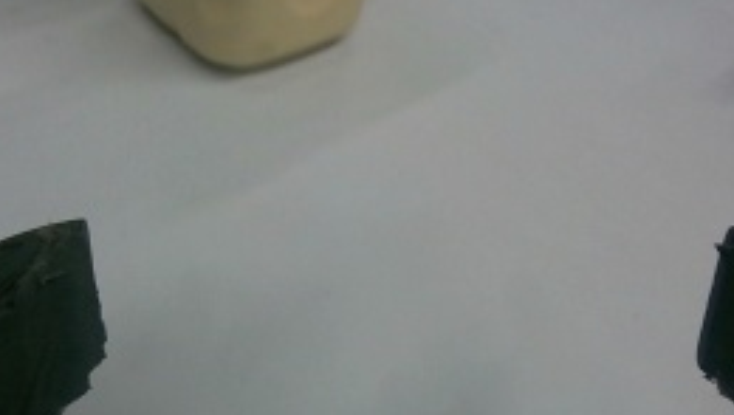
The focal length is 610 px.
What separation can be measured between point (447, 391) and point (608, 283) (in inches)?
3.04

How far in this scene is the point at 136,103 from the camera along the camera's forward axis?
220 millimetres

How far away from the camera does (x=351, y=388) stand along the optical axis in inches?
6.52

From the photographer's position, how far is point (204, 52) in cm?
23.3

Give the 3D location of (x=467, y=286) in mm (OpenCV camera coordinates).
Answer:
(32, 26, 198)

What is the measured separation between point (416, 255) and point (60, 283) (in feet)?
0.456

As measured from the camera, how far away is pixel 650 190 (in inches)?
9.90

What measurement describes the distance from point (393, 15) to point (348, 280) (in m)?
0.160

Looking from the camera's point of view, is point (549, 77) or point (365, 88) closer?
point (365, 88)

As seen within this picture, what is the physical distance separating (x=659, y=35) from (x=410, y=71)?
164 millimetres

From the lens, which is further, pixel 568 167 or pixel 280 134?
pixel 568 167

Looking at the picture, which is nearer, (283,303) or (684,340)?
(283,303)

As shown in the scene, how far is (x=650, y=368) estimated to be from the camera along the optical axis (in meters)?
0.193

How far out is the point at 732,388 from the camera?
3.16 inches

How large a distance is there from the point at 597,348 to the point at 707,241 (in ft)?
0.263

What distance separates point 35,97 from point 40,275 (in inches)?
6.57

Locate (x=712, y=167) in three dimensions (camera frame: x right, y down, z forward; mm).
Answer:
(150, -17, 272)

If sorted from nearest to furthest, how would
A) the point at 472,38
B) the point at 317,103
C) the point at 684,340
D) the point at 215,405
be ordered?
the point at 215,405 < the point at 684,340 < the point at 317,103 < the point at 472,38

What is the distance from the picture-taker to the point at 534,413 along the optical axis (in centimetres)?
17.4

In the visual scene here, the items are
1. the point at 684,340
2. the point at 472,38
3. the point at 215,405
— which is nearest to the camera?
the point at 215,405

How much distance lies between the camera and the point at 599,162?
256 millimetres

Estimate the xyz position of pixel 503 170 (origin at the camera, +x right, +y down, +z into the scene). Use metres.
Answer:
(0.053, -0.014, 0.239)

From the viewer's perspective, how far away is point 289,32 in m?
0.237
